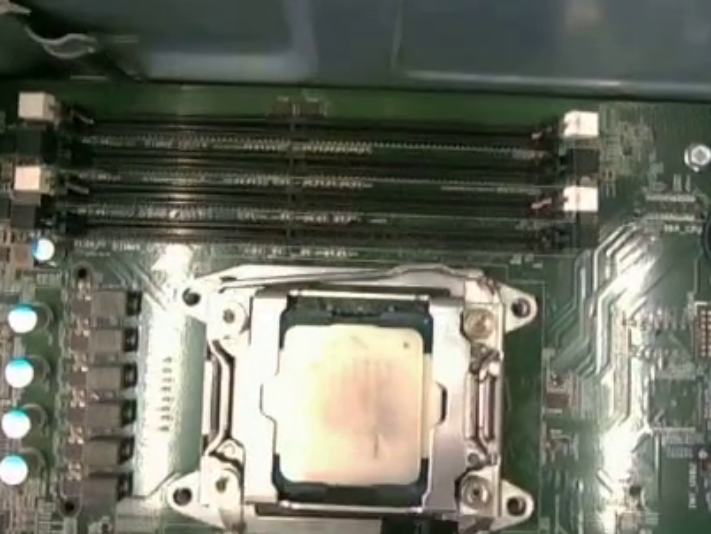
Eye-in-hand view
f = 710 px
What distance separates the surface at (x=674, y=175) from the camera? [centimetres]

20.4 centimetres

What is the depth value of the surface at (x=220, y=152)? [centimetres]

20.3 centimetres

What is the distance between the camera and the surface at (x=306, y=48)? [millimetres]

188 millimetres

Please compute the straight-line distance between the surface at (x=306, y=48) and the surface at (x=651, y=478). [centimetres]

15.3 centimetres

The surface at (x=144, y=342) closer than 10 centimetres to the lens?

no

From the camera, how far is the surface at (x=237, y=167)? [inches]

8.0 inches

